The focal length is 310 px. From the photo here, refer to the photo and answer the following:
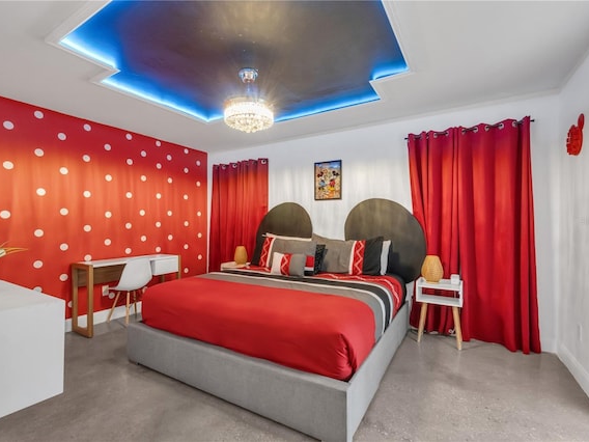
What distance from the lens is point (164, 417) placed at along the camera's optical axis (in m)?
1.87

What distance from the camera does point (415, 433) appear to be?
1.78 metres

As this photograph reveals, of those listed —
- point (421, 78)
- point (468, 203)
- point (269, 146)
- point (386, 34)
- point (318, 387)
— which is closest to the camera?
point (318, 387)

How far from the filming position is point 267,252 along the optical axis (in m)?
3.70

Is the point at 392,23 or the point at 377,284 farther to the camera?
the point at 377,284

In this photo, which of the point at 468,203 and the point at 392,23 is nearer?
the point at 392,23

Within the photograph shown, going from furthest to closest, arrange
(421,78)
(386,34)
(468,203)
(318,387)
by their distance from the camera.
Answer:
(468,203), (421,78), (386,34), (318,387)

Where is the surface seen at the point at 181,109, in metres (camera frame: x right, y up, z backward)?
(-1.23, 1.21, -3.34)

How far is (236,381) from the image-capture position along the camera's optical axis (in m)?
1.95

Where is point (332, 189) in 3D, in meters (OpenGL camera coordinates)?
(0.48, 0.40, -4.00)

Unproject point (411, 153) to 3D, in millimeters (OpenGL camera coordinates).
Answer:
(1260, 737, -3411)

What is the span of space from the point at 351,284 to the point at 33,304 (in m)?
2.32

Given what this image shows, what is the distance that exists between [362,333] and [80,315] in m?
3.15

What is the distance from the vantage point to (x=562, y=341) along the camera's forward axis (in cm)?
275

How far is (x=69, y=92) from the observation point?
271cm

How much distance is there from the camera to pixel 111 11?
6.00 ft

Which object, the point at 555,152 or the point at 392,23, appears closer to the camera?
the point at 392,23

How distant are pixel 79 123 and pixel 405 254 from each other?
12.7 feet

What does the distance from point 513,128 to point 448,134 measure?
0.54m

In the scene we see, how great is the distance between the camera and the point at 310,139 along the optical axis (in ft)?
13.7

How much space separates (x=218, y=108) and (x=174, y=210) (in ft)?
5.79

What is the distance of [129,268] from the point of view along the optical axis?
127 inches

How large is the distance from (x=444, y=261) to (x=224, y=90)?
2.75 meters
